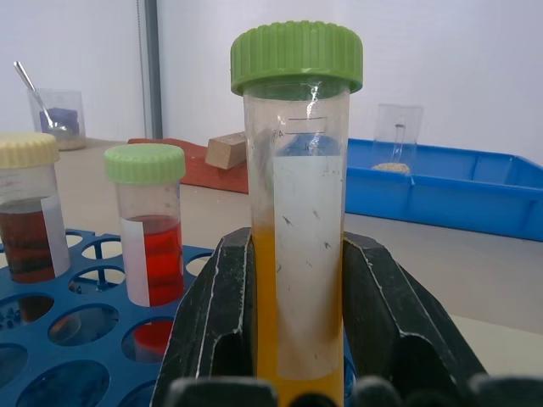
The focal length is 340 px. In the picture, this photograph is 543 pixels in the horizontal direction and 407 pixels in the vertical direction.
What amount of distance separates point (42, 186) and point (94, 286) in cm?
6.6

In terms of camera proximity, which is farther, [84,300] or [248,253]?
[84,300]

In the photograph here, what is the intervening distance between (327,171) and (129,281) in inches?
4.65

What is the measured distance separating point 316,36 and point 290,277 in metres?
0.054

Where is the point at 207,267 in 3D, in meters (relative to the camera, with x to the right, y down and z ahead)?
(-0.013, 0.014, 0.074)

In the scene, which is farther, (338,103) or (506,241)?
(506,241)

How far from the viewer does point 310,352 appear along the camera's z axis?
3.38 inches

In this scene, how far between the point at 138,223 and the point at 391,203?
0.293 metres

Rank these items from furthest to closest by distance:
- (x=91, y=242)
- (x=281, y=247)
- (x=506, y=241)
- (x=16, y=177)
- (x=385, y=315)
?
(x=506, y=241) → (x=91, y=242) → (x=16, y=177) → (x=281, y=247) → (x=385, y=315)

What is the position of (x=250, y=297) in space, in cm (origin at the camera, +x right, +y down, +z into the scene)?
(-0.3, 1.8, 6.6)

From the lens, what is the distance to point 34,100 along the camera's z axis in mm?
617

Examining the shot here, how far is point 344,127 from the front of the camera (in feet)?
0.268

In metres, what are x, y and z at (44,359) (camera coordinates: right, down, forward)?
(-0.077, 0.054, 0.114)

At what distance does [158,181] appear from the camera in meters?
0.141

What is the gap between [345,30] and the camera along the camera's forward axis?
7.3 centimetres

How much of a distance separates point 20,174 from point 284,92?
14.1 centimetres

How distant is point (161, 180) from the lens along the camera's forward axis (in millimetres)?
142

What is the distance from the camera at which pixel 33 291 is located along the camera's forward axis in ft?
0.528

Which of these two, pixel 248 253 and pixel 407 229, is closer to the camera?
pixel 248 253

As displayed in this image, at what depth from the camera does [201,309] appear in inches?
2.38

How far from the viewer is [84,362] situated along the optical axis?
117 millimetres

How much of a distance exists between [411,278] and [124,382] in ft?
0.313

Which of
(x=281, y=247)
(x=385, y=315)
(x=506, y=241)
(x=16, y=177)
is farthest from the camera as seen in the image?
(x=506, y=241)
